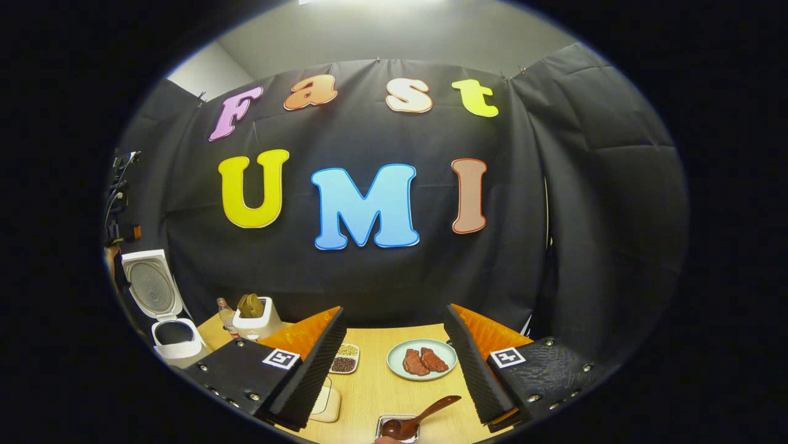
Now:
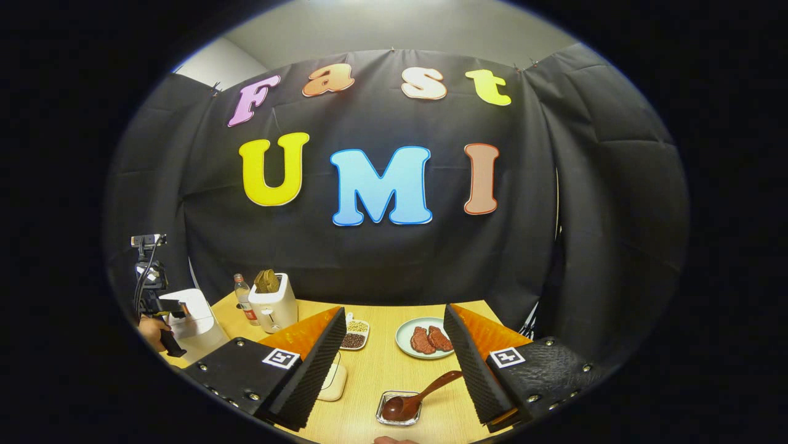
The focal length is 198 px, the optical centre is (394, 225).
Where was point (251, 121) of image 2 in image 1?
[232, 136]
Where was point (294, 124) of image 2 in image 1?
[274, 140]
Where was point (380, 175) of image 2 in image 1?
[364, 195]
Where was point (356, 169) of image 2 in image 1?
[339, 189]
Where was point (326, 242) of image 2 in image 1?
[309, 267]
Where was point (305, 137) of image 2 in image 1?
[285, 154]
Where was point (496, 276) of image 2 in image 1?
[487, 293]
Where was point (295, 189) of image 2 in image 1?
[276, 211]
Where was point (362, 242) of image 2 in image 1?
[346, 267]
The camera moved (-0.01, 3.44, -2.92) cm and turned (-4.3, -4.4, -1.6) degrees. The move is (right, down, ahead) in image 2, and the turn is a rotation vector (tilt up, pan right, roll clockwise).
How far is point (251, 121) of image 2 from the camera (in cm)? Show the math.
Same point in image 1: (232, 136)
Lens distortion: too large to triangulate
Estimated depth: about 56.8 cm
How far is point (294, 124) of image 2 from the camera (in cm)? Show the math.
Same point in image 1: (274, 140)
Lens distortion: too large to triangulate
Estimated depth: about 59.3 cm
